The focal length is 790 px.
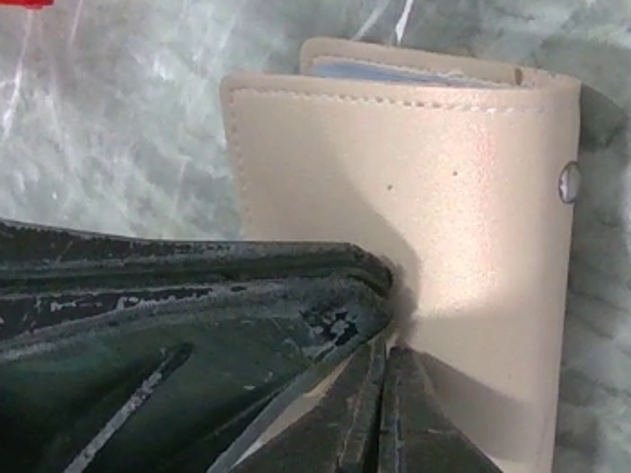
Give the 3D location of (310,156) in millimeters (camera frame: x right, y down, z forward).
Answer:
(0, -15, 150)

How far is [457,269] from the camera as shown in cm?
13.5

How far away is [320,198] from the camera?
0.152 m

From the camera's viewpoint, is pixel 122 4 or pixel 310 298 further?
pixel 122 4

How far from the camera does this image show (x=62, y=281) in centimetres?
14.0

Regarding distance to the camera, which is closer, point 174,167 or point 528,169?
point 528,169

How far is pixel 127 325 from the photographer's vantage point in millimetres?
134

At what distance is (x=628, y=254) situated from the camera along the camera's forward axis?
0.427ft

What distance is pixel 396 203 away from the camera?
0.459 feet

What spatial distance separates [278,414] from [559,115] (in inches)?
2.99

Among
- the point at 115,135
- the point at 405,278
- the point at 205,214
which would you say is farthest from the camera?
the point at 115,135

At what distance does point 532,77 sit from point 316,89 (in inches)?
1.53

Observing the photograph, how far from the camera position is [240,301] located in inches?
5.41

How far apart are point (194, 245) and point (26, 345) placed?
3.2 centimetres

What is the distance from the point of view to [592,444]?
5.70 inches

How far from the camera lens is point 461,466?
0.085 metres

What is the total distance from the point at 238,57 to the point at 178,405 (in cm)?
9.7

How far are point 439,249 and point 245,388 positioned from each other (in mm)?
45

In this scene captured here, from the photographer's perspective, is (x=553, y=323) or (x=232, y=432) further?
(x=232, y=432)

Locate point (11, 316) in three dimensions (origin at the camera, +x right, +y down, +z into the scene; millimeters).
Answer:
(-48, 13, 133)

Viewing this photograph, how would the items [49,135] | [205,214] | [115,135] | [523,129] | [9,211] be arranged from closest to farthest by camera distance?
[523,129], [205,214], [115,135], [49,135], [9,211]

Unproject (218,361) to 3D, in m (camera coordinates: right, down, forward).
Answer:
(-0.017, 0.023, 0.145)

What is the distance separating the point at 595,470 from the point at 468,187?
0.063m
